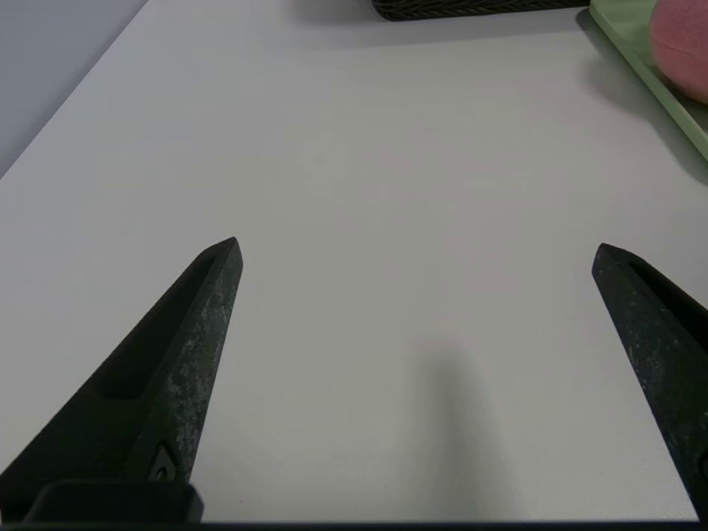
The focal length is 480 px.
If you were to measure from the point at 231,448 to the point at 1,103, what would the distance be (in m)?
0.30

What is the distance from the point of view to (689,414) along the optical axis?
82 mm

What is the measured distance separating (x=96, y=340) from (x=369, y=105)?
220 mm

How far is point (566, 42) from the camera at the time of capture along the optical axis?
359mm

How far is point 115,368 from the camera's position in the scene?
8.1 cm

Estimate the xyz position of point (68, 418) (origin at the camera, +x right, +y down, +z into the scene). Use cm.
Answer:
(-4.2, 2.3, 7.2)

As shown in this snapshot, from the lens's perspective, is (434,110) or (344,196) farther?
(434,110)

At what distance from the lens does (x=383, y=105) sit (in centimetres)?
32.4

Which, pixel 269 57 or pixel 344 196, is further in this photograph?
pixel 269 57

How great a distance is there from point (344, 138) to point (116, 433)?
256mm

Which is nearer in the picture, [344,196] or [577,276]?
[577,276]

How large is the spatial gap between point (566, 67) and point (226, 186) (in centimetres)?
25.1

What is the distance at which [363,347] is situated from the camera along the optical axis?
0.20m

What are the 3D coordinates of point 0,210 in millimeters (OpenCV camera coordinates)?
(-207, -32, 288)

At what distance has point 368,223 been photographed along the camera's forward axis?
0.807 feet

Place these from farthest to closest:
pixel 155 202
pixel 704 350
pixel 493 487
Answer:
pixel 155 202
pixel 493 487
pixel 704 350

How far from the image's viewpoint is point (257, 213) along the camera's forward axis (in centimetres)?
26.1

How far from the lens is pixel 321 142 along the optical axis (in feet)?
0.98

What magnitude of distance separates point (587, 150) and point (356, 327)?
0.571ft

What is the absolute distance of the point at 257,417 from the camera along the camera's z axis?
0.18m

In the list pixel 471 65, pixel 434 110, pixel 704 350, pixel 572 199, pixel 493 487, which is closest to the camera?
pixel 704 350

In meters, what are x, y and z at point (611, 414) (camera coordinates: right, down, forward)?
(0.092, 0.053, 0.165)

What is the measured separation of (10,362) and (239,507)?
0.420ft
